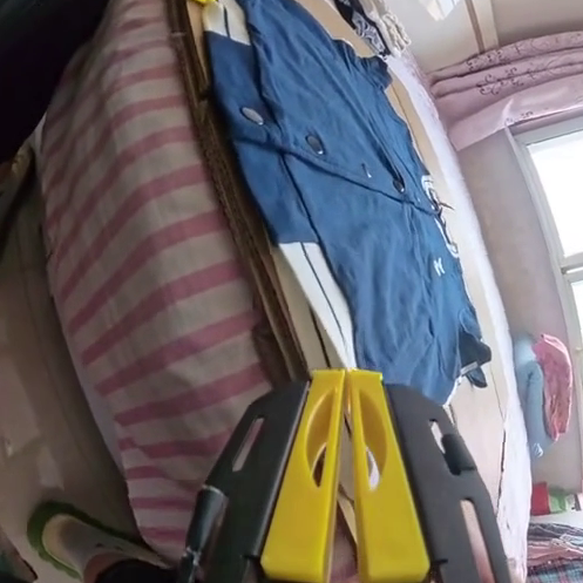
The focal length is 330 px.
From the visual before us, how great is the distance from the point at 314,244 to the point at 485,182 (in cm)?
388.9

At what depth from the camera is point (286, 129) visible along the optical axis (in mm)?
478

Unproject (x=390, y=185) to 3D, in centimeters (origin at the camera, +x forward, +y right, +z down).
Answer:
(77.9, 22.7, -26.4)

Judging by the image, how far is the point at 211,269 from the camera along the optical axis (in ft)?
1.32

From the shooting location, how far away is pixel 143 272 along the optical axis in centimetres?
41.6

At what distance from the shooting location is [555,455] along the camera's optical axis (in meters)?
3.10

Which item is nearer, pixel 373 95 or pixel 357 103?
pixel 357 103

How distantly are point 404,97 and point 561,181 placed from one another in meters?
2.99

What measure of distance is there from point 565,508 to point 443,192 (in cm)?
446.5

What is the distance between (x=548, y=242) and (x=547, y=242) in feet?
0.08

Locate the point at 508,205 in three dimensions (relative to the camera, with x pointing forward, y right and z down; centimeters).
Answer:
(332.7, 242.1, -113.5)

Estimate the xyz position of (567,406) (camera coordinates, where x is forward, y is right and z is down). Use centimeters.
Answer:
(265.0, 302.4, 109.8)

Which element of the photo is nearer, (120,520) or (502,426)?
(120,520)

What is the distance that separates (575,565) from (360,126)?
3924 mm

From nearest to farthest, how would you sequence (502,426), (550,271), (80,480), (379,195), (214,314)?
(214,314) → (379,195) → (80,480) → (502,426) → (550,271)

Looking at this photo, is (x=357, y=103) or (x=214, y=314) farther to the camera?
(x=357, y=103)

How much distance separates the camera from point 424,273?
82.0 centimetres

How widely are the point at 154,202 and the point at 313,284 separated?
227 millimetres

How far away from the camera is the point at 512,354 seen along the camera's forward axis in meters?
2.97

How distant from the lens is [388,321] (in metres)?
0.55

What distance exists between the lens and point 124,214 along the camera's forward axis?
1.413ft

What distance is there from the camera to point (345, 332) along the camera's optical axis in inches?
17.49

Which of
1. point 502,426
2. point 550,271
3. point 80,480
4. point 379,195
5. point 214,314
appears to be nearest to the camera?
point 214,314
